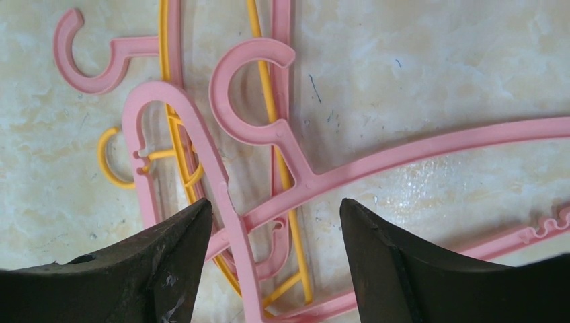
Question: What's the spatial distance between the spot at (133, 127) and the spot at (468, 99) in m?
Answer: 0.269 m

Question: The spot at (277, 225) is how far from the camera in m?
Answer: 0.260 m

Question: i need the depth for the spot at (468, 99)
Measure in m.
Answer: 0.216 m

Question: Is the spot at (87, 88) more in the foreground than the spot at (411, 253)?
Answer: no

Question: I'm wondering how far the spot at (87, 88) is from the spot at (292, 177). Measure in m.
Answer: 0.214 m

